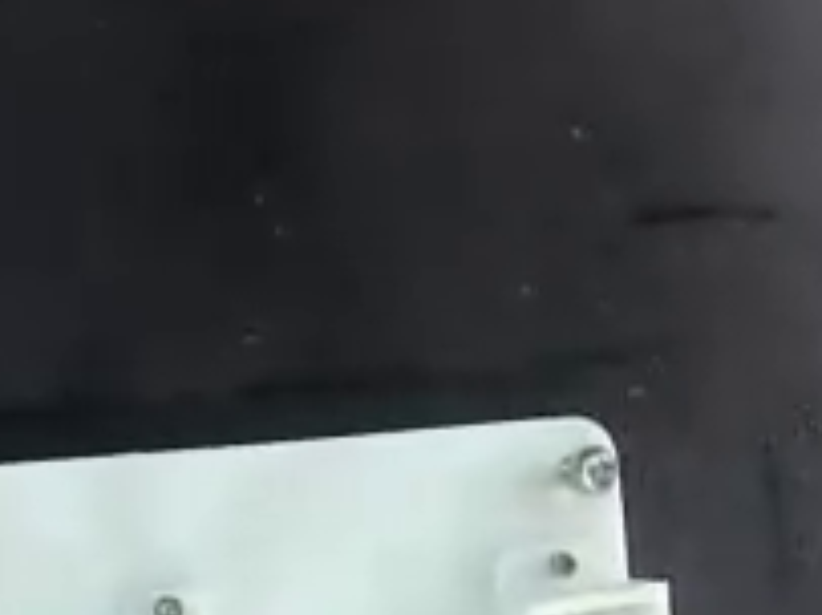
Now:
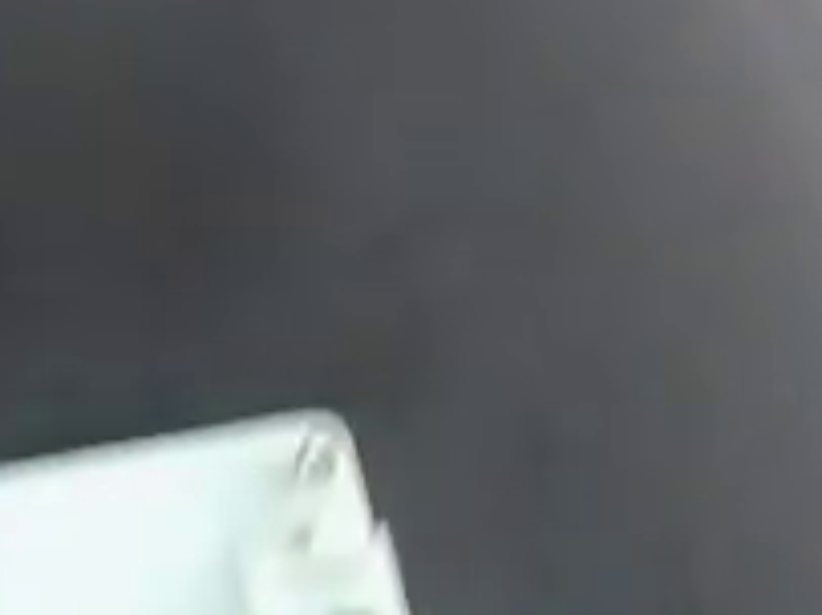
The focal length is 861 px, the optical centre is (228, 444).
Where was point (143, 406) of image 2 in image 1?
[374, 378]
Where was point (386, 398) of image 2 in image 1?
[640, 402]
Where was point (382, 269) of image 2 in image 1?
[646, 246]
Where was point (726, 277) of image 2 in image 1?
out of view
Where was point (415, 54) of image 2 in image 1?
out of view
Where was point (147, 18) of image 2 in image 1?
out of view
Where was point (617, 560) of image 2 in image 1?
out of view
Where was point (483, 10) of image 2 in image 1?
out of view
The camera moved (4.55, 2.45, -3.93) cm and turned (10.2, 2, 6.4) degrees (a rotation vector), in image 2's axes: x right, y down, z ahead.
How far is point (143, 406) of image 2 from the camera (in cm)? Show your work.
In image 1: (374, 378)
Lens distortion: small
Without the rotation = (374, 378) rotated by (-10.2, -2, -6.4) degrees = (344, 517)
Parallax in x = 344 - 143 = 201 px
Pixels from centre = 344 - 228 = 116 px
Depth = (focal length * move right - pixels from centre * move ahead) / parallax = (861 * 4.55 - 116 * (-3.93)) / 201 = (3917.55 - (-455.88)) / 201 = 4373.43 / 201 = 21.8 cm
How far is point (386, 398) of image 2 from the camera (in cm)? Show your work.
In image 1: (640, 402)
Lens distortion: too large to triangulate
Estimated depth ~ 22.0 cm
